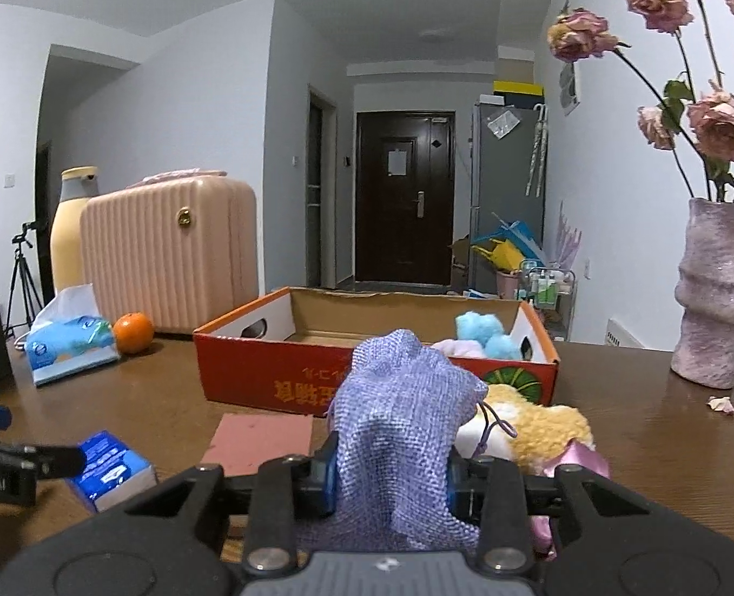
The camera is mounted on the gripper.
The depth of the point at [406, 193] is 470 centimetres.
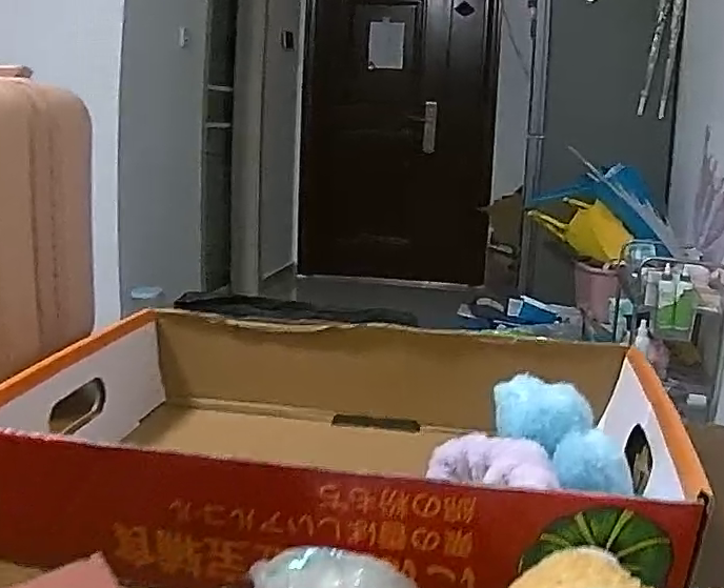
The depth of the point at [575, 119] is 286 centimetres.
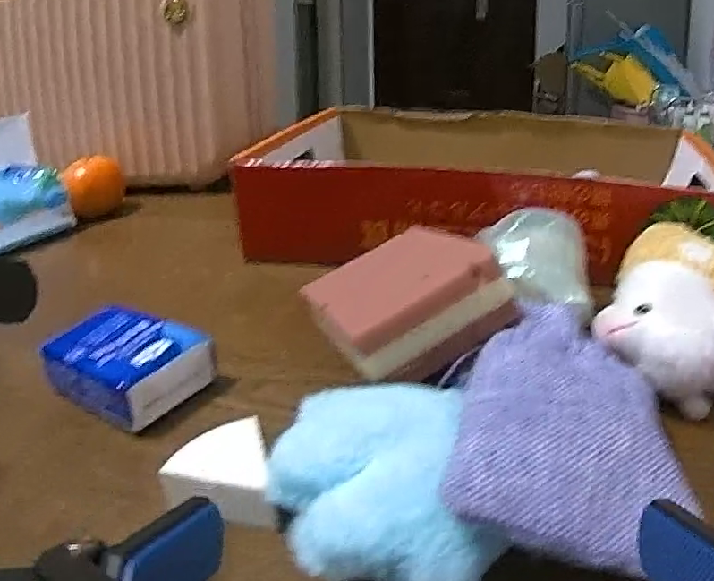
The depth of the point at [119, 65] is 59 centimetres.
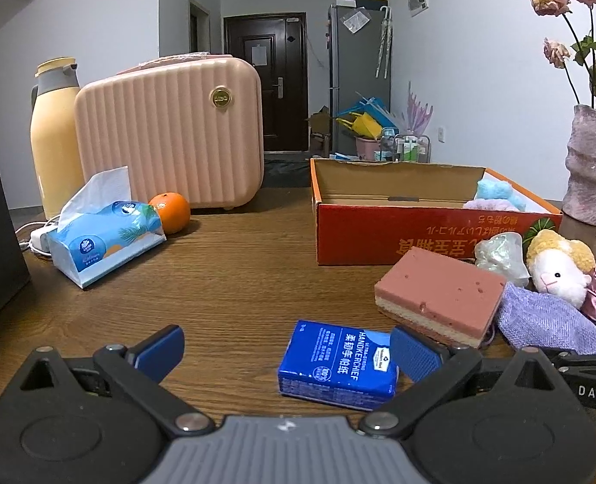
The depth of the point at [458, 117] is 150 centimetres.
